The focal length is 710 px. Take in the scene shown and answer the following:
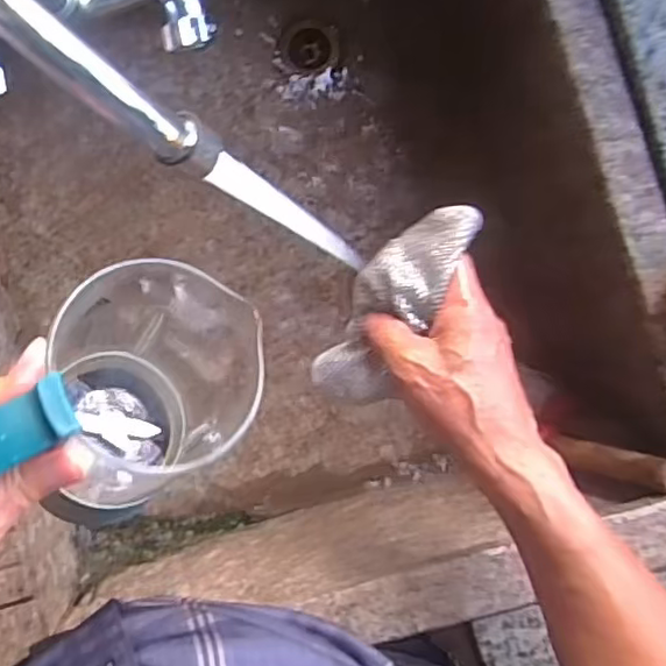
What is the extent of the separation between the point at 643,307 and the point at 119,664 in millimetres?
389

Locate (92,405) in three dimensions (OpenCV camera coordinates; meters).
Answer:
(-0.144, 0.042, 0.398)

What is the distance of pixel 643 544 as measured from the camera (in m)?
0.525

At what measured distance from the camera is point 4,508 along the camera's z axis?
269mm

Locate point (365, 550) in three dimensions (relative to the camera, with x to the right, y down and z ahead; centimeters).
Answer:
(1.6, 16.9, 58.9)

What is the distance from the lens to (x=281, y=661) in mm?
376

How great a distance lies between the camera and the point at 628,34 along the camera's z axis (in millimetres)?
478

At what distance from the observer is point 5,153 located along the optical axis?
25.38 inches

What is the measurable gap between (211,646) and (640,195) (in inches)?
14.95

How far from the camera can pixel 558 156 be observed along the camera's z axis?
0.552 metres

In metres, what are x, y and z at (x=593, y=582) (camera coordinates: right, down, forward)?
(0.119, 0.120, 0.389)

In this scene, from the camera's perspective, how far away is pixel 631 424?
0.574 metres

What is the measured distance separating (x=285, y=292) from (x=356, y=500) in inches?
8.10

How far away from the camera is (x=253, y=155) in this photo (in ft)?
2.215

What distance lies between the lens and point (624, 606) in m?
0.385
